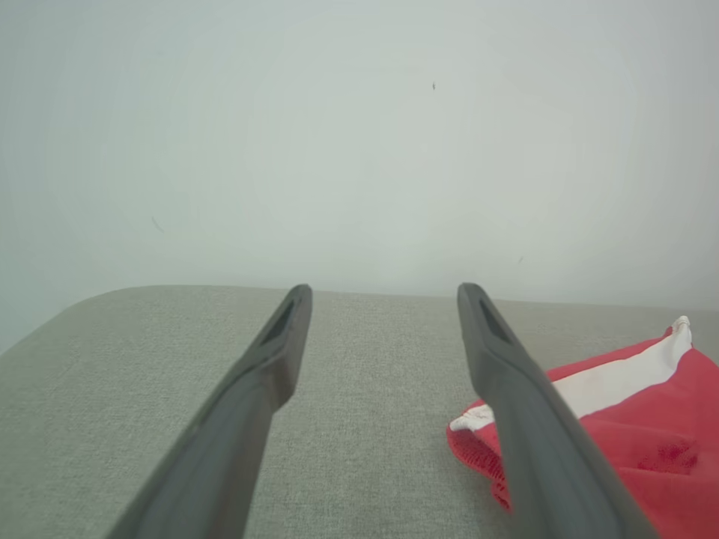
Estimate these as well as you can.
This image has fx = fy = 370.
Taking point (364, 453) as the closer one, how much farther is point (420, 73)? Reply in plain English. It's 26.2 centimetres deeper.
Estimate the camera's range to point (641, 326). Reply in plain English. It's 40.4 centimetres away.
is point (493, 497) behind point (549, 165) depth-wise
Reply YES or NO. NO.
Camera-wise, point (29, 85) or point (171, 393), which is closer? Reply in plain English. Point (171, 393).
